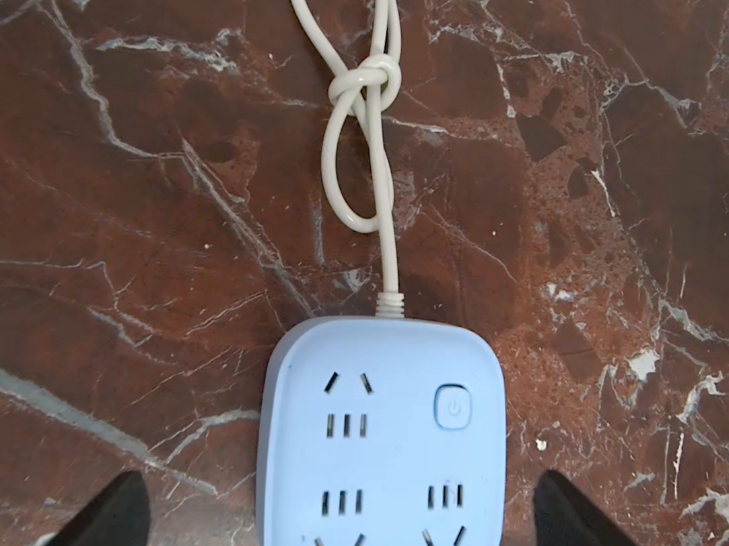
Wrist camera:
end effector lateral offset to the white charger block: 16 mm right
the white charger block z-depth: 170 mm
